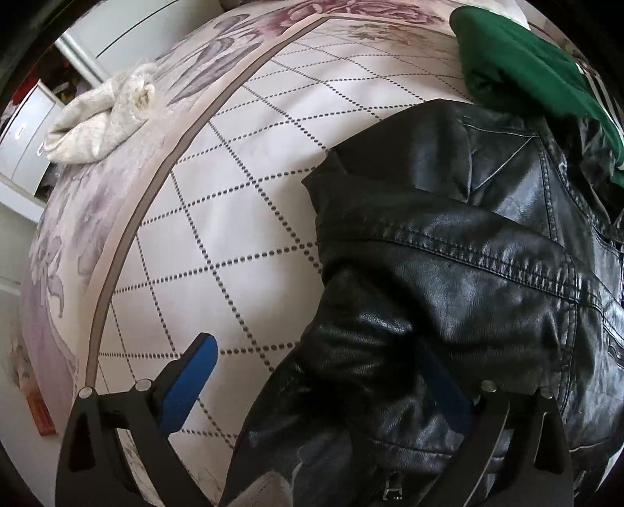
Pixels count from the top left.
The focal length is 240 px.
which is nearer, the bulky black leather jacket @ <448, 253> or the spot at <224, 125>
the bulky black leather jacket @ <448, 253>
What's the camera depth reading for the spot at <234, 323>? Round it.
5 inches
Let me know the depth of the spot at <265, 149>. Round it.
7 inches
